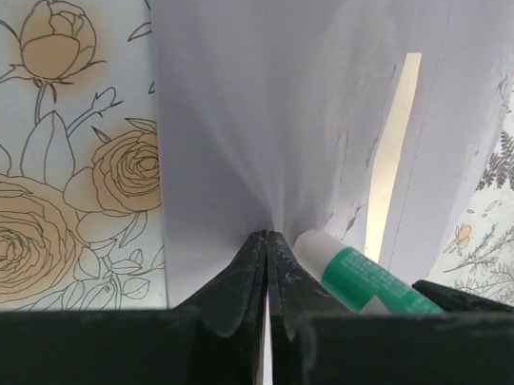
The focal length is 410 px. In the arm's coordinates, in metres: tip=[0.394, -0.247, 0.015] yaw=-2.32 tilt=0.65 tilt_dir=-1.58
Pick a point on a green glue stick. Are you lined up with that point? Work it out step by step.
Green glue stick: pixel (358, 282)
Spot straight below the gripper: (260, 233)
Error right in the picture ≈ 0.018 m
Error up in the picture ≈ -0.004 m
Picture right, in the arm's axes = (cos(yaw), sin(yaw)) = (cos(-2.32), sin(-2.32)) = (-0.681, -0.732)
Picture up, in the arm's axes = (-sin(yaw), cos(yaw)) = (0.732, -0.681)
Move = error right × picture right + error up × picture up = 0.018 × (-0.681, -0.732) + (-0.004) × (0.732, -0.681) = (-0.015, -0.010) m
Goal = tip + move = (0.394, -0.247) + (-0.015, -0.010) = (0.379, -0.257) m
Length of the move = √((-0.015)² + (-0.010)²) = 0.018 m
Lined up (within 0.02 m)? 0.018 < 0.02, so yes
